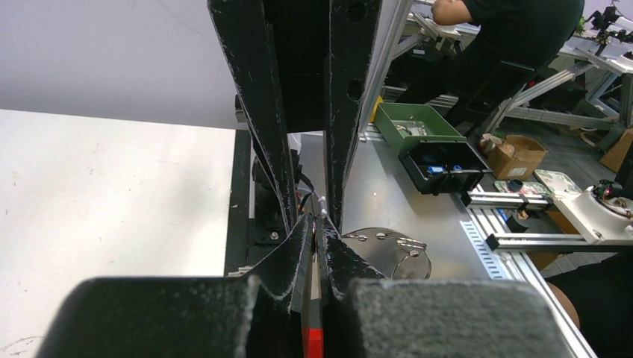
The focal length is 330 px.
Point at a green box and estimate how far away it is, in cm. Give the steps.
Location: (403, 117)
Endpoints: (378, 128), (454, 128)
Apparent size = 454 - 378 = 76 px
True size ~ 20.8 cm
Depth = focal length * true size / apparent size = 330 * 20.8 / 76 = 90.3 cm
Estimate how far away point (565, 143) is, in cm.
314.8
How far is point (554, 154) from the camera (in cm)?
292.0
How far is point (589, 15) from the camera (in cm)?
269.8
